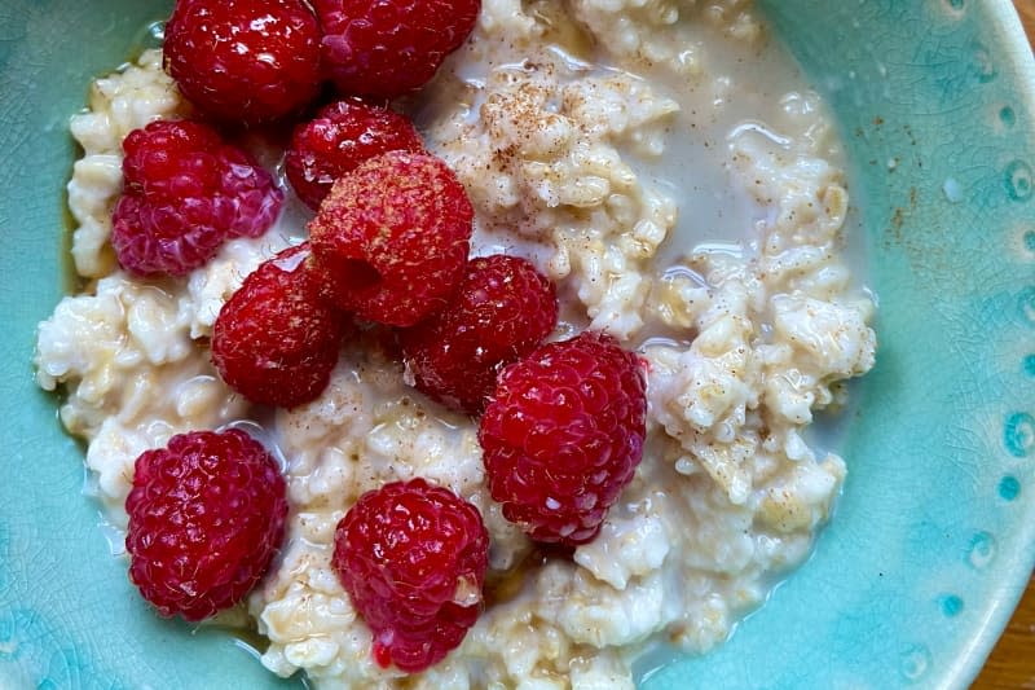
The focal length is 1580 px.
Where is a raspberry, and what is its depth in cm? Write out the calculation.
Location: (564, 435)
Endpoints: (533, 536), (598, 334)
Size in the image = sqrt((598 - 533)^2 + (536 - 334)^2) = 212 px
Actual size: about 2.4 cm
Depth = focal length * actual size / size in the image = 1580 * 2.4 / 212 = 17.9 cm
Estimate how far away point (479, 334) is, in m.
0.186
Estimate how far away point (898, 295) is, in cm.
19.8
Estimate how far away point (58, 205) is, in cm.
20.1
